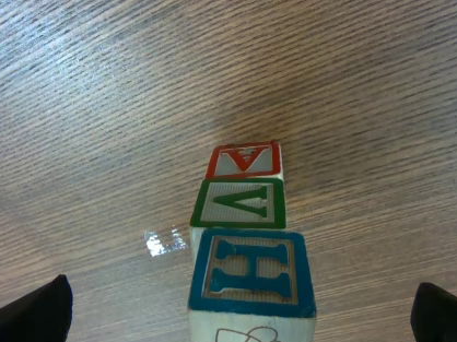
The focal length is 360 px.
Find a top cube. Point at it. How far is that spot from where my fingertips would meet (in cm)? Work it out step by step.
Where the fingertips would meet: at (240, 299), depth ≈ 9.5 cm
Top cube: at (250, 160), depth ≈ 14.2 cm
Ahead = object depth − fingertip depth = 14.2 − 9.5 = 4.7 cm
Right of the fingertips ≈ 0.4 cm
Down from the fingertips ≈ -3.9 cm
Total distance = √(ahead² + right² + down²) = √(4.7² + 0.4² + (-3.9)²) = 6.1 cm
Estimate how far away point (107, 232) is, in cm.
19.2
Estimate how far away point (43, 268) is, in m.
0.210
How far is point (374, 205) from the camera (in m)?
0.171
